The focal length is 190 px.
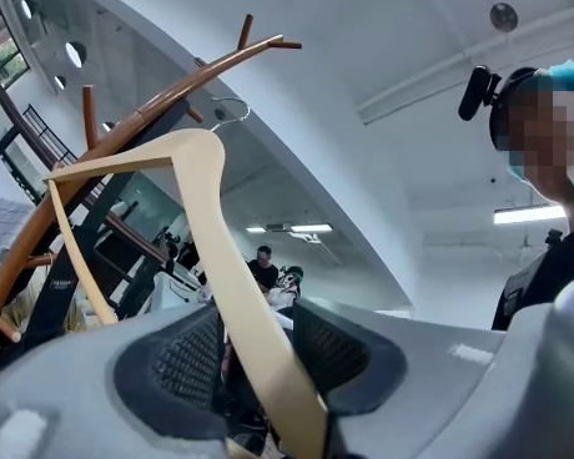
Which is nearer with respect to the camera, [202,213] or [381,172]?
[202,213]

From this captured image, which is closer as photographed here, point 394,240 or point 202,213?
point 202,213

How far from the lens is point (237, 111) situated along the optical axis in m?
1.255

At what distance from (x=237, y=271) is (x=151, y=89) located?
5.127m

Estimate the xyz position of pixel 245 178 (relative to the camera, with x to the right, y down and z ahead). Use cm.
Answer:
(-97.0, -119.3, 423.9)

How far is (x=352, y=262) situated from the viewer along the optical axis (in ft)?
15.173

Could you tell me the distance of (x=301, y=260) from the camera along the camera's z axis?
5.375 m

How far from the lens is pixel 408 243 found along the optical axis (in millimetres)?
2662

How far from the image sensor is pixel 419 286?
2936mm

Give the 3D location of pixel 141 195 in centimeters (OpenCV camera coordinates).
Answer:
(-387.7, -87.0, 408.4)

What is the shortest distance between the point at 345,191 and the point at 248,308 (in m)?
1.806

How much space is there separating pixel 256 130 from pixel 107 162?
4.648 feet

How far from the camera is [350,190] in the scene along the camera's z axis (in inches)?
71.20

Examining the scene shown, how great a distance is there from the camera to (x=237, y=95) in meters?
1.127

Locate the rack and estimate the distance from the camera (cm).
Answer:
(131, 127), 19.7 cm

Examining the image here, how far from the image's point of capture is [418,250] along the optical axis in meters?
2.951

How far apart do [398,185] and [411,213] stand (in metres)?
0.597

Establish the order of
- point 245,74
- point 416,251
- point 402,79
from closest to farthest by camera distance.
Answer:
1. point 245,74
2. point 402,79
3. point 416,251

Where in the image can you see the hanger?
(210, 220)
